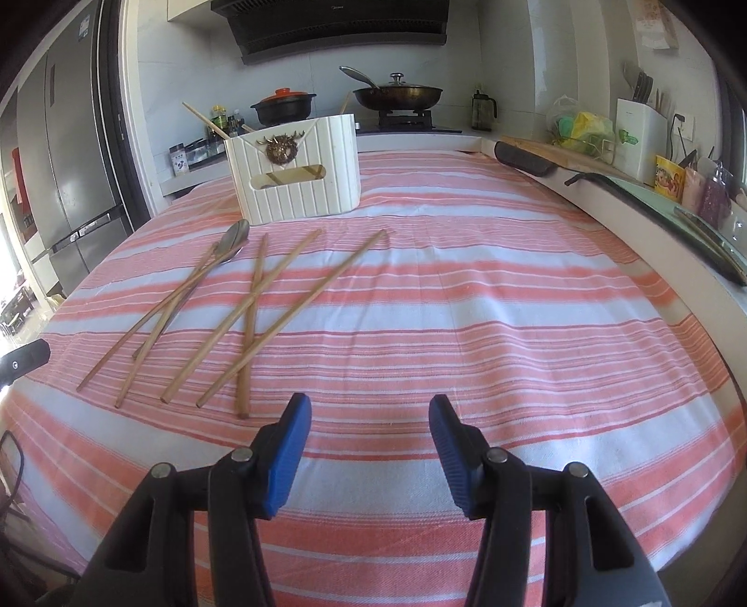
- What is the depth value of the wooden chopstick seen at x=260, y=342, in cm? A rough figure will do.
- about 17 centimetres
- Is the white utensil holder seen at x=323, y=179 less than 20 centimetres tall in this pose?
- yes
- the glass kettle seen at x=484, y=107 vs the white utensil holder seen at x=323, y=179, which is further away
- the glass kettle
